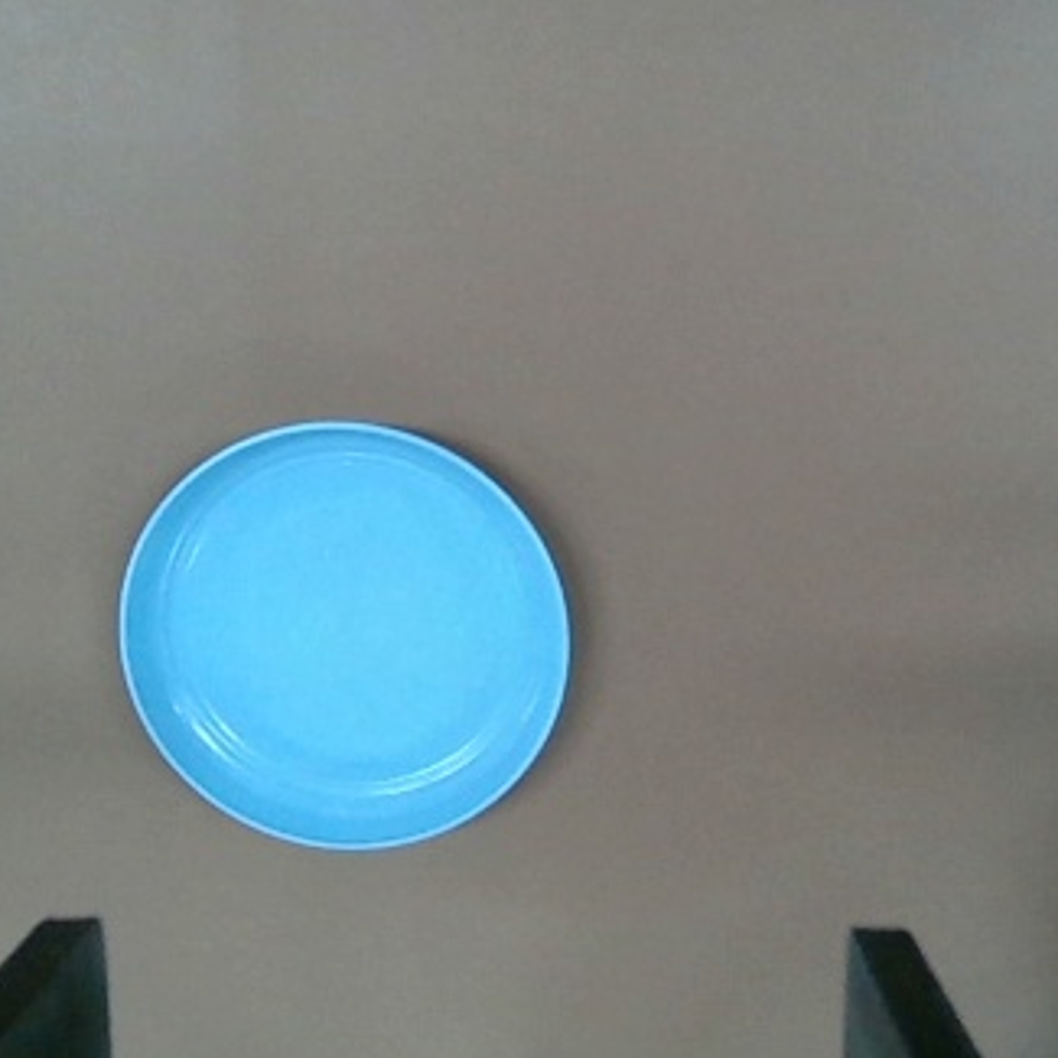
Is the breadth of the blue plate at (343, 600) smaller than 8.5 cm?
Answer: No.
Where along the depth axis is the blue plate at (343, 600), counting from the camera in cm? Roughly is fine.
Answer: 57 cm.
